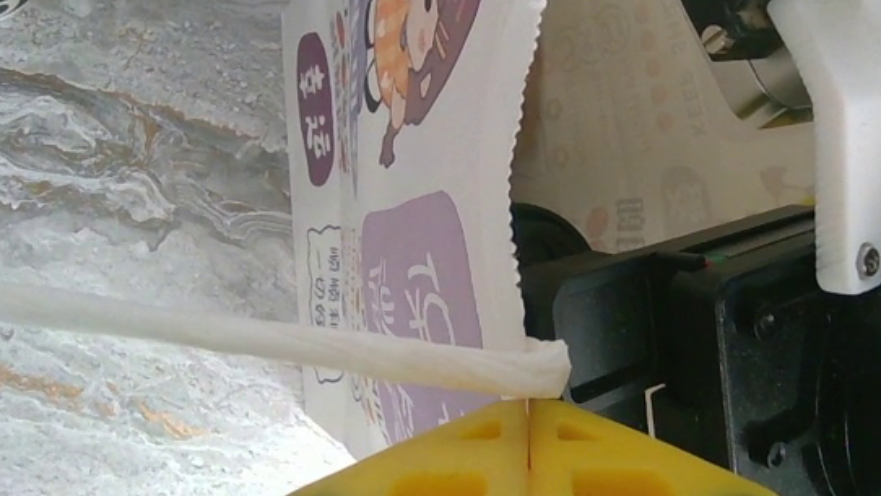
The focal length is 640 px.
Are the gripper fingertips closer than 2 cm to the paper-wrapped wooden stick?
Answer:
Yes.
